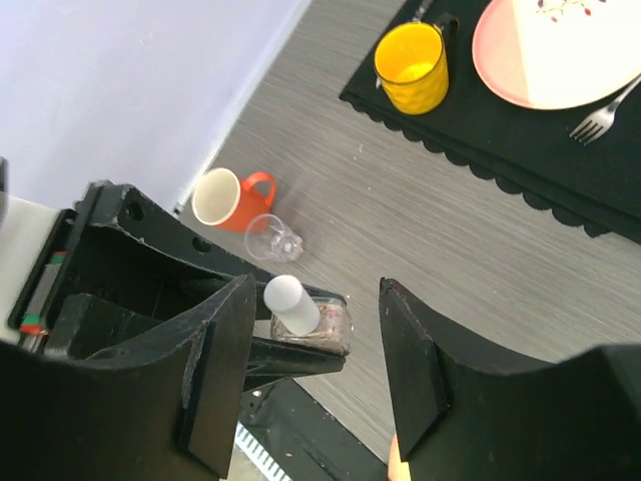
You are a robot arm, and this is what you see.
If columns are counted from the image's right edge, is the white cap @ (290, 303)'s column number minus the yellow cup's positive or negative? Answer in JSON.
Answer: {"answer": "positive"}
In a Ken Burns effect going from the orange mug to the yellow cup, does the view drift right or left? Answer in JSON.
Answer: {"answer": "right"}
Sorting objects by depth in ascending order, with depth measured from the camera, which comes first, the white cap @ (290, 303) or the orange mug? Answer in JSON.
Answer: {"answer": "the white cap"}
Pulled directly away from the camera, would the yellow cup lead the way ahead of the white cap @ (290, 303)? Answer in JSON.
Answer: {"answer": "yes"}
